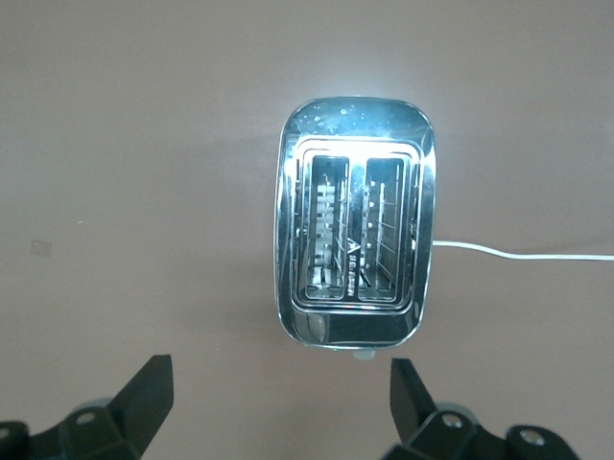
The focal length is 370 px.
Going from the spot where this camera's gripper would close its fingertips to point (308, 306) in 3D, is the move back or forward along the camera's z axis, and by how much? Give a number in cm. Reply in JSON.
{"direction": "forward", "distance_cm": 20.4}

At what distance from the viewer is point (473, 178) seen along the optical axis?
0.534 meters

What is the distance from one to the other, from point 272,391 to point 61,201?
0.426 metres

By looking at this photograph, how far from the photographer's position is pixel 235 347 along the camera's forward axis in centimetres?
56.4

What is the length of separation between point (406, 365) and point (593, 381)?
0.611m

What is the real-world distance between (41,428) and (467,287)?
696mm

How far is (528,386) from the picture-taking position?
1.853 ft

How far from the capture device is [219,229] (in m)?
0.546

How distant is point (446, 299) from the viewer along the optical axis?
0.553 metres

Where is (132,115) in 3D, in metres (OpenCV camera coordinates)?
(-0.254, -0.167, 0.530)

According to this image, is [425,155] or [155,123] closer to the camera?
[425,155]

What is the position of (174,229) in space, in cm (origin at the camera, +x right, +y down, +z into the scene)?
(-19.9, -0.3, 54.6)

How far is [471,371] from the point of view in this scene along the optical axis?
0.564 m

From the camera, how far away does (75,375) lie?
57.1 centimetres

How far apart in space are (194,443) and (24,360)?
11.51 inches

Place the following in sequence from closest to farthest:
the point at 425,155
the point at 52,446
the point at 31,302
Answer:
the point at 52,446 < the point at 425,155 < the point at 31,302

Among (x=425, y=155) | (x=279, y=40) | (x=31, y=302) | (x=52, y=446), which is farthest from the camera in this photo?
(x=31, y=302)

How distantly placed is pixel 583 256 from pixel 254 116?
20.57 inches

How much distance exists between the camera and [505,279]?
54.8cm

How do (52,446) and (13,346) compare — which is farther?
(13,346)

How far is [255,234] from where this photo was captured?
0.546 meters

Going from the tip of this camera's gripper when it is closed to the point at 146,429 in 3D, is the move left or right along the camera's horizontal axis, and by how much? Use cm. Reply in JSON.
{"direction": "left", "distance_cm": 4.6}

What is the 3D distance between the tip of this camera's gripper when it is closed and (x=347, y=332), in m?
0.216

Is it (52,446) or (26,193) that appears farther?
(26,193)

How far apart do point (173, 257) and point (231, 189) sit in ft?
0.441

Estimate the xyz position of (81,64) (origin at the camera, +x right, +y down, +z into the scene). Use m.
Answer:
(-0.326, -0.238, 0.524)

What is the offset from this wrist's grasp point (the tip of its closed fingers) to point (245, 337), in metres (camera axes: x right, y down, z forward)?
(-0.087, 0.102, 0.398)
